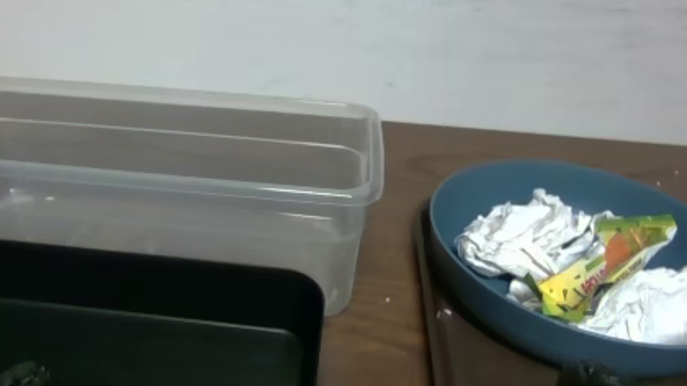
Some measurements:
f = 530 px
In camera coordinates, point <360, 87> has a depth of 60.2 cm.
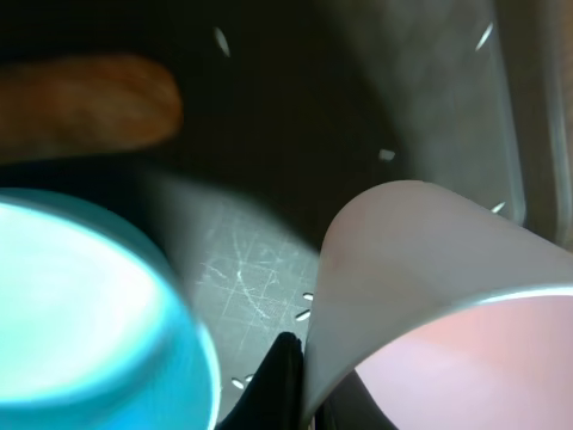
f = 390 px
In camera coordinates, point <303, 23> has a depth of 13.0 cm.
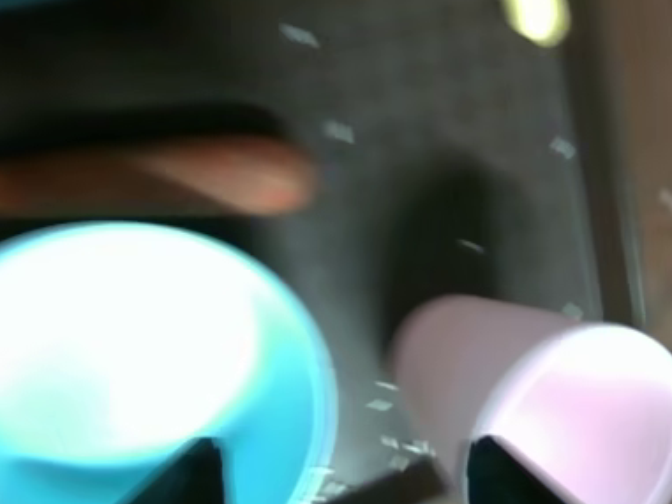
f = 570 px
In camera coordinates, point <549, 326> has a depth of 16.4 cm.
